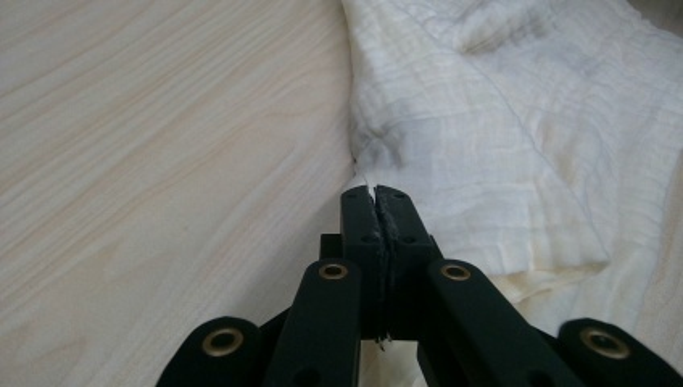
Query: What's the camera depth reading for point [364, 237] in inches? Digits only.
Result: 3
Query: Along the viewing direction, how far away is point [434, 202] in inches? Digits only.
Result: 5
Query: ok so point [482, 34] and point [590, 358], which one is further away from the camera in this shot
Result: point [482, 34]
